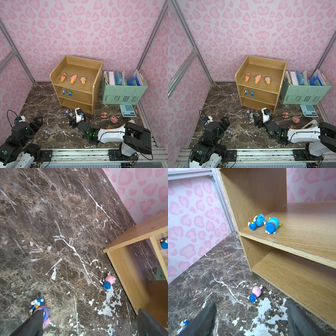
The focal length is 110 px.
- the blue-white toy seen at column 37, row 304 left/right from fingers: 10.6 cm to the left
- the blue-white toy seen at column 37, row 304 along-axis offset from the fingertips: 8.4 cm
